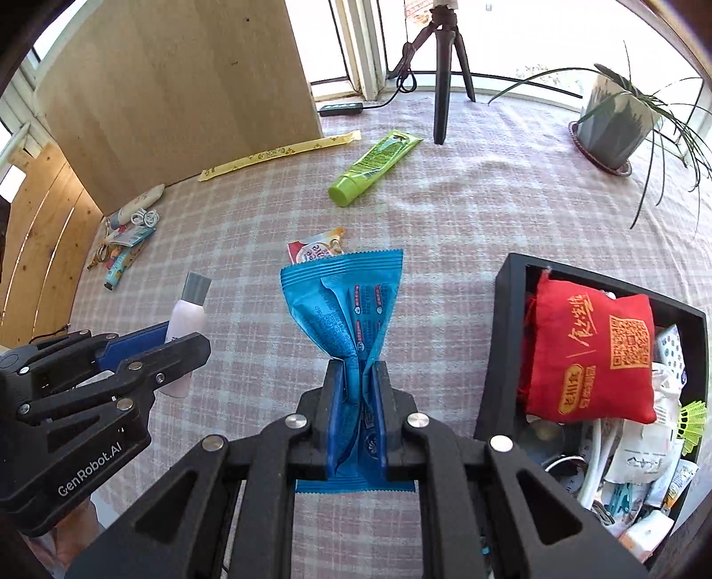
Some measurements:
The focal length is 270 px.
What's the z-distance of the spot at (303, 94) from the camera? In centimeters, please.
26.9cm

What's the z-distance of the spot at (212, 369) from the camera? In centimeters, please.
23.9cm

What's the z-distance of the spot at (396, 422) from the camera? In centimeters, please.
7.9cm

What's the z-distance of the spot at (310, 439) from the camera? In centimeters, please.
7.3cm

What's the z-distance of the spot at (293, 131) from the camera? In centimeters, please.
31.3cm

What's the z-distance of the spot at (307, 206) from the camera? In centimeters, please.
29.1cm

